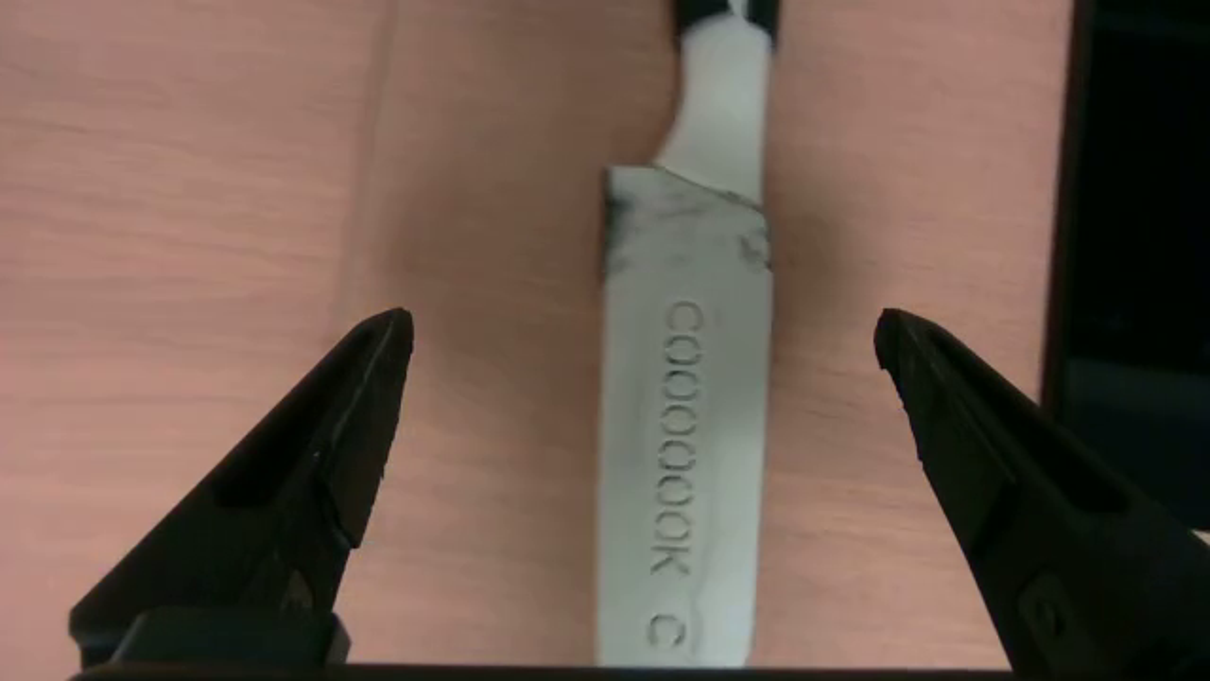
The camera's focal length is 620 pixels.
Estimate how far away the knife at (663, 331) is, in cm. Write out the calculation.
Physical span: about 4.7 cm
Opposite edges: (606, 330), (768, 334)
Span in pixels = sqrt((768 - 606)^2 + (334 - 330)^2) = 162 px
Depth = focal length * physical span / span in pixels = 620 * 4.7 / 162 = 18.0 cm
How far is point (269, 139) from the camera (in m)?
0.191
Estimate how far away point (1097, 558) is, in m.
0.070
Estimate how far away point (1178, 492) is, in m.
0.187
